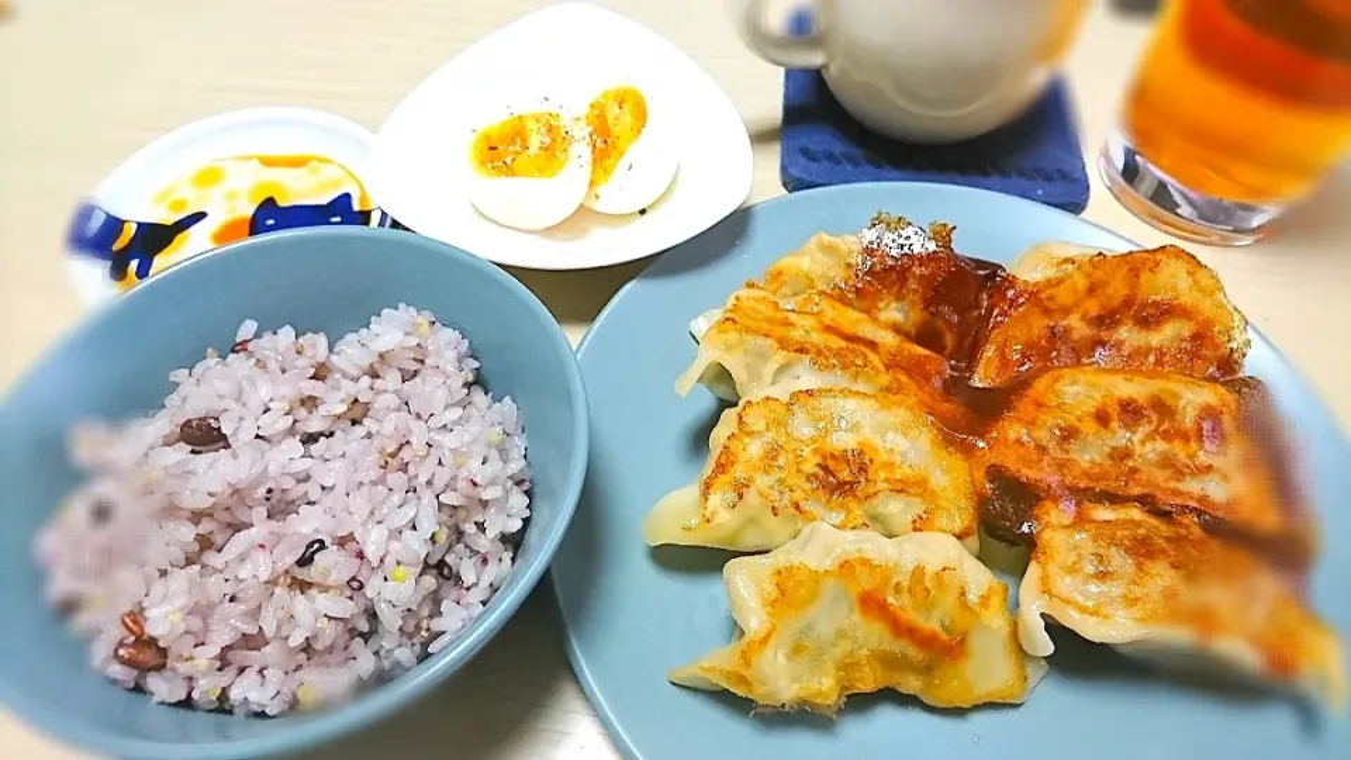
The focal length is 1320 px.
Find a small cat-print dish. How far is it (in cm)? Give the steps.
Position in the image: (217, 193)
Opposite edges: (65, 244), (369, 140)
Apparent size = √((369 - 65)² + (244 - 140)²) = 321 px
Real size ≈ 10.3 cm
Depth = focal length · real size / apparent size = 1320 · 10.3 / 321 = 42.4 cm
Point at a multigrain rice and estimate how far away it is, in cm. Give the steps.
Position in the image: (292, 517)
Opposite edges: (72, 614), (519, 420)
Apparent size = √((519 - 72)² + (614 - 420)²) = 487 px
Real size ≈ 11.6 cm
Depth = focal length · real size / apparent size = 1320 · 11.6 / 487 = 31.4 cm
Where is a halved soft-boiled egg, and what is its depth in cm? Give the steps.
Position in the image: (531, 166)
Opposite edges: (484, 216), (577, 116)
Apparent size = √((577 - 484)² + (216 - 116)²) = 137 px
Real size ≈ 4.2 cm
Depth = focal length · real size / apparent size = 1320 · 4.2 / 137 = 40.5 cm
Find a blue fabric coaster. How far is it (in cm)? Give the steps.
Position in the image: (968, 163)
Opposite edges: (783, 133), (1081, 163)
Apparent size = √((1081 - 783)² + (163 - 133)²) = 300 px
Real size ≈ 10.0 cm
Depth = focal length · real size / apparent size = 1320 · 10.0 / 300 = 44.0 cm
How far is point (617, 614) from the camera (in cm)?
32.6
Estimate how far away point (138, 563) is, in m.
0.31
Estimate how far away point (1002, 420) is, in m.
0.35
